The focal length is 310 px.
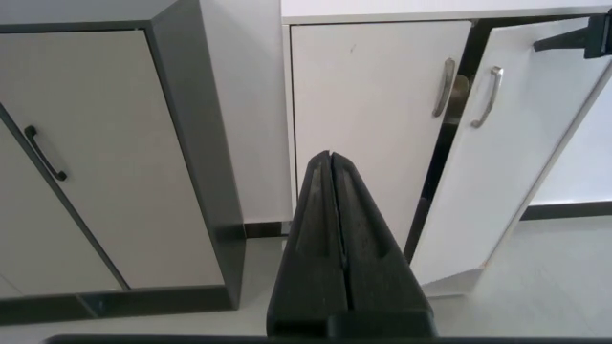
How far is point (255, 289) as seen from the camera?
2.967 ft

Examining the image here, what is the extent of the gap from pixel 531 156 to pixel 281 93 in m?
0.54

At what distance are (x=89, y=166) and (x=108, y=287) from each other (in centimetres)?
37.5

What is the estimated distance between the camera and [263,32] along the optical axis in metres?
0.66

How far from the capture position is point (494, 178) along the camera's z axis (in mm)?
609

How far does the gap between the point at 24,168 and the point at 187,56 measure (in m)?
0.33

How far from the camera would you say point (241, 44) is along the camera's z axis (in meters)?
0.67

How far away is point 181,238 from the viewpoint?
0.65m

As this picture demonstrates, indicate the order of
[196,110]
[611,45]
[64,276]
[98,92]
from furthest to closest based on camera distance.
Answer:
[64,276] → [196,110] → [98,92] → [611,45]

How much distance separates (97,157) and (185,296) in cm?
48.9

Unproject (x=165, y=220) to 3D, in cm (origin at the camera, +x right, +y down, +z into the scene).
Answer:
(-27.5, 8.8, 61.6)

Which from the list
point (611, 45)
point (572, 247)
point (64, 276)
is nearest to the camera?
point (611, 45)

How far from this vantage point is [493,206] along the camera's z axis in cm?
66.4

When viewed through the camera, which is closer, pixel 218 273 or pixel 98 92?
pixel 98 92

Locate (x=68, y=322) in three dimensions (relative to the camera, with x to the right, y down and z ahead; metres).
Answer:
(-0.638, 0.397, 0.834)

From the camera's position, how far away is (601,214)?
3.595ft

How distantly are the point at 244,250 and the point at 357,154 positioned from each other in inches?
23.69

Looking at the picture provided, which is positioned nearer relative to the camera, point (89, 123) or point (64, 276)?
point (89, 123)

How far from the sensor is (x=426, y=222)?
2.160ft

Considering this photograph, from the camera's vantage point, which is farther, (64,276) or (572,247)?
(572,247)

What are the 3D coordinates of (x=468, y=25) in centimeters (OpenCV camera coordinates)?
(22.5, -20.7, 42.7)

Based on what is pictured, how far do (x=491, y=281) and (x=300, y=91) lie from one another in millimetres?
844

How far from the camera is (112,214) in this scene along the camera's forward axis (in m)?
0.59
